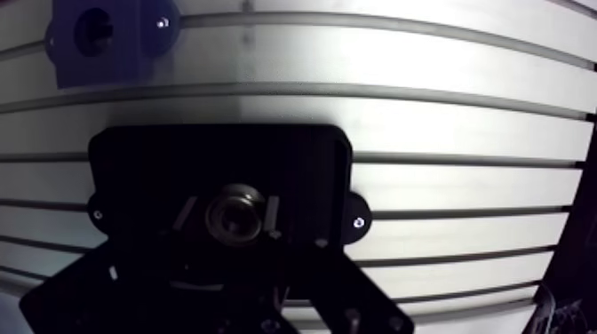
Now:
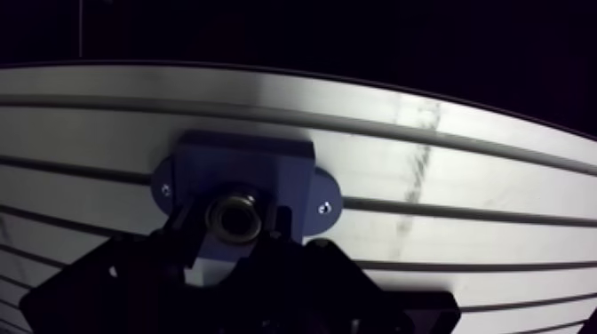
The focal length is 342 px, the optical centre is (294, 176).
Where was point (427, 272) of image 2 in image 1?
[297, 96]
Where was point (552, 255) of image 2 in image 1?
[467, 81]
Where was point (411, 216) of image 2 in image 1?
[253, 26]
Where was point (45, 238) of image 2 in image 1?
out of view
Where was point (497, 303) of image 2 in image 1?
[416, 150]
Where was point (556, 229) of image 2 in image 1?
[456, 44]
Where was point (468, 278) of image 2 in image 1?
[355, 106]
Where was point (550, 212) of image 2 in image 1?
[434, 19]
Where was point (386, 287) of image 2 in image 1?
[255, 119]
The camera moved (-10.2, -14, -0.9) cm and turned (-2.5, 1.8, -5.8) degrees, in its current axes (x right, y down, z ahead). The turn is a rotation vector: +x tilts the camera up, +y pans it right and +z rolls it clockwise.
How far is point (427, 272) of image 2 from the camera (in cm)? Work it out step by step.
In image 1: (297, 96)
Lens distortion: too large to triangulate
Depth: about 24.2 cm
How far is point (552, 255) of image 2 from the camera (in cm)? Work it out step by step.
In image 1: (467, 81)
Lens distortion: too large to triangulate
Depth: about 23.8 cm
